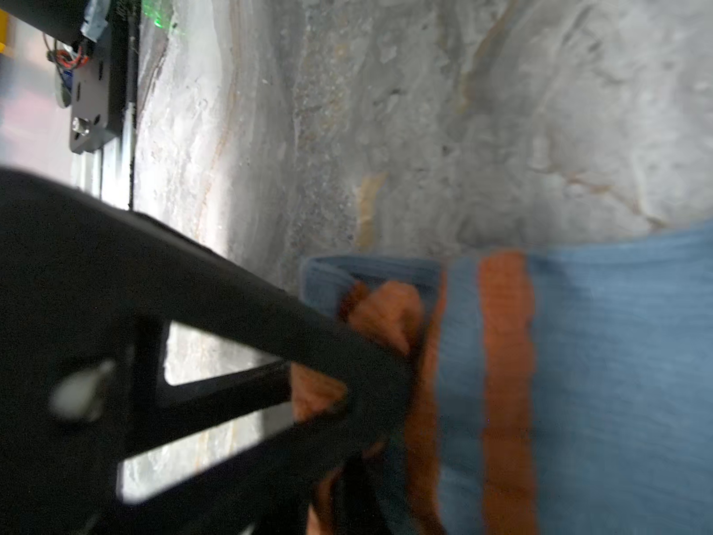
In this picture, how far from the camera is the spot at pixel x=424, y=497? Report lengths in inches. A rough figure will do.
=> From the lens, the spot at pixel x=424, y=497 is about 3 in away.
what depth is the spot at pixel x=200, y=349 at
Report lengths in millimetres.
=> In camera coordinates, the spot at pixel x=200, y=349 has a depth of 139 mm.
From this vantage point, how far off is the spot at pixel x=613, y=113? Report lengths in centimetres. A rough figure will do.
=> The camera sees the spot at pixel x=613, y=113 at a depth of 8 cm.
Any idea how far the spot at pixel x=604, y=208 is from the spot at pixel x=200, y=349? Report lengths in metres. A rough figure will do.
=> The straight-line distance between the spot at pixel x=604, y=208 and the spot at pixel x=200, y=349 is 0.16 m.
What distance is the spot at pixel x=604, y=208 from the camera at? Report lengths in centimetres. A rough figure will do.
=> In camera coordinates, the spot at pixel x=604, y=208 has a depth of 8 cm.
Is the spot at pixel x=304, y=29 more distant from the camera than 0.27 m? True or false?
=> false
